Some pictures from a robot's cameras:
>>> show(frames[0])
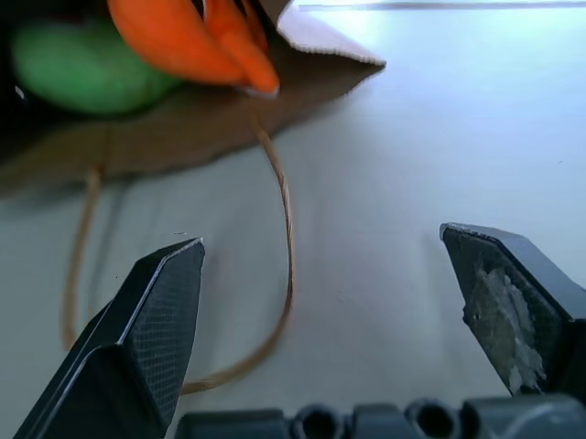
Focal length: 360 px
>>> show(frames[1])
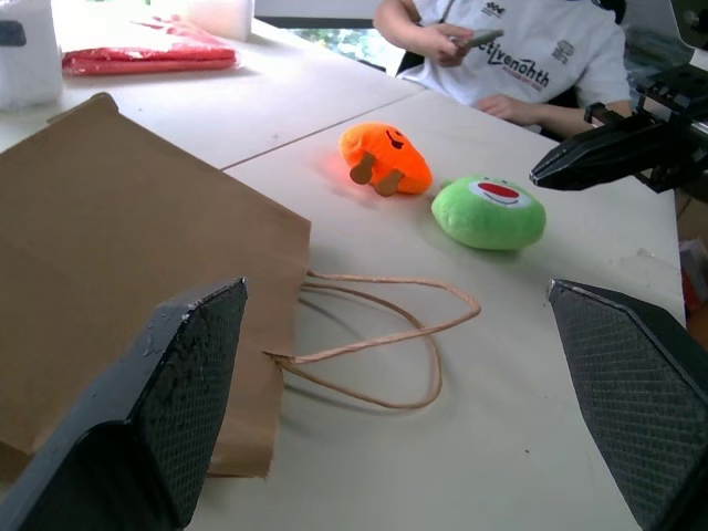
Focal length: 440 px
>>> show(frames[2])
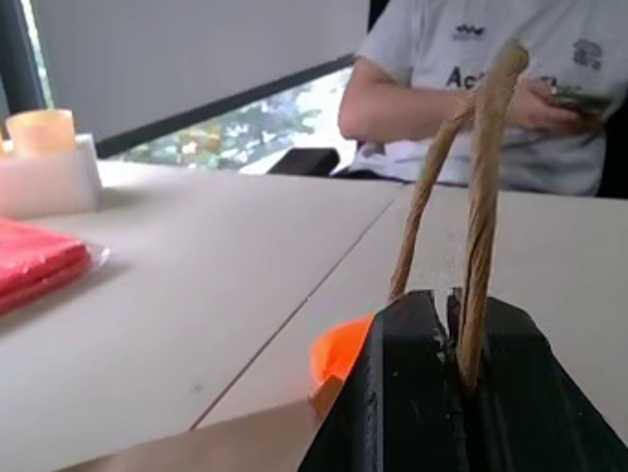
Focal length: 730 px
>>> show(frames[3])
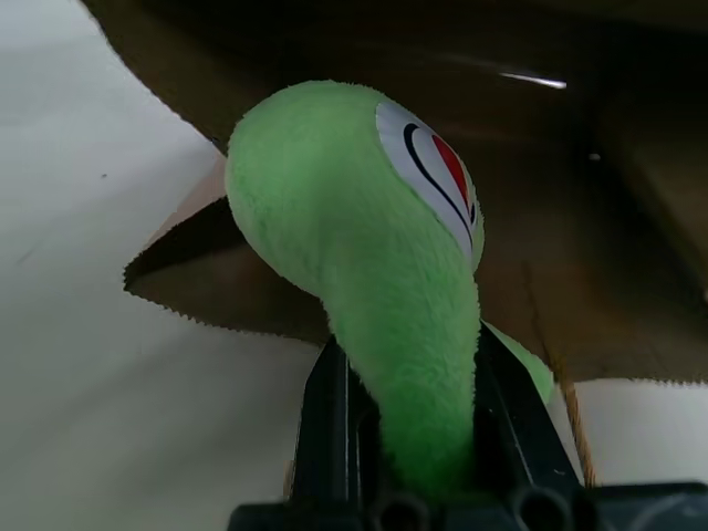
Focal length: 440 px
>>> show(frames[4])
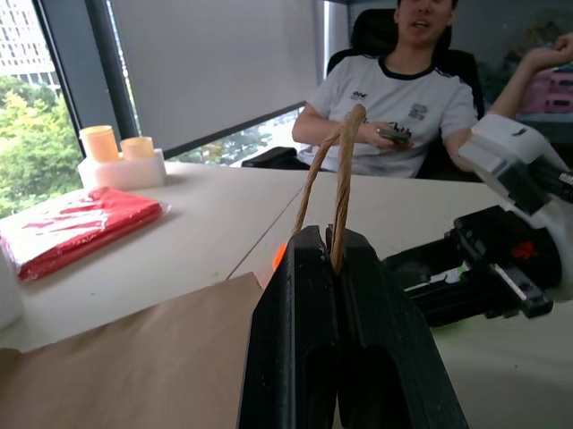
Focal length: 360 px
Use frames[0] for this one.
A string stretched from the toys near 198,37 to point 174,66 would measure 0.015 metres.
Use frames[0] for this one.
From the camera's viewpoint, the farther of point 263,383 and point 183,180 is point 183,180.
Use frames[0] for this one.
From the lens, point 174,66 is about 0.144 metres away.
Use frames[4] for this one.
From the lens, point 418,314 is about 0.065 metres away.
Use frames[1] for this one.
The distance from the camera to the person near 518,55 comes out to 0.913 metres.
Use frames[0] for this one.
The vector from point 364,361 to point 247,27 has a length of 0.141 metres.
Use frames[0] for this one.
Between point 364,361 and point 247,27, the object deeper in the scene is point 247,27.
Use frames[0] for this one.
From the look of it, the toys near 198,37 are 0.142 metres from the camera.
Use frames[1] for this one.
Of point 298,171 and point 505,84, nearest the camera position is point 298,171.
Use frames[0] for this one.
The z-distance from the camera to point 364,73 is 0.161 metres.
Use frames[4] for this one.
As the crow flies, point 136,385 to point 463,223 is 0.261 metres.
